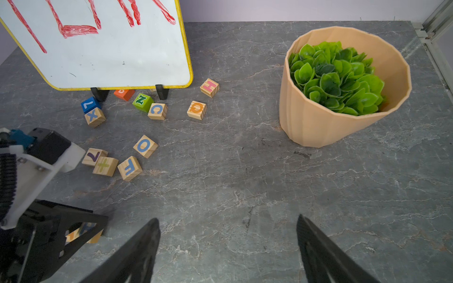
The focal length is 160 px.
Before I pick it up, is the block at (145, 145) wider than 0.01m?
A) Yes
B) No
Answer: A
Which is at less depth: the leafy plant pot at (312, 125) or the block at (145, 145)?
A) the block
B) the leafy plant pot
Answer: B
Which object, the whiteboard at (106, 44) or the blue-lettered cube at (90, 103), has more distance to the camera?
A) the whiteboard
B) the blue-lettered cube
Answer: B
